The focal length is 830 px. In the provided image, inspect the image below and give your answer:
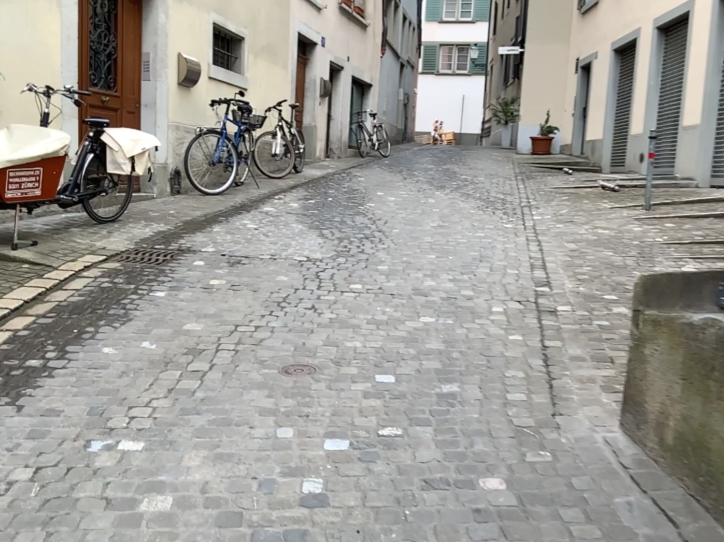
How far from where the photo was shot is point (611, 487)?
279 centimetres

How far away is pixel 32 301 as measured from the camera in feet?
15.6

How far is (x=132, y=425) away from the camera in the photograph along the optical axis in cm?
323

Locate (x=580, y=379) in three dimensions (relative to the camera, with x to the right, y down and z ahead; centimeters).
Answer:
(100, 50, 380)

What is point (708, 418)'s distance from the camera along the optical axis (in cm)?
267

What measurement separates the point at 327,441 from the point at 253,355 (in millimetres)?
1017

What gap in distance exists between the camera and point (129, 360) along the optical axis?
3941mm

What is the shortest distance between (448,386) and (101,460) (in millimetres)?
1504

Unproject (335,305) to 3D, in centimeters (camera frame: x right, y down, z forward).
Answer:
(-16, 21, 493)

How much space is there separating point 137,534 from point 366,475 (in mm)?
795

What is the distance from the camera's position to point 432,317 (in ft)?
15.6

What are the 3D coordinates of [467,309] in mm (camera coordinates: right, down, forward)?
(626, 228, 4929)

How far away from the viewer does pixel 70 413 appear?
333cm

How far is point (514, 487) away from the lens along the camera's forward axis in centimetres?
280

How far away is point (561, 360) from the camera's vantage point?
4.07 m
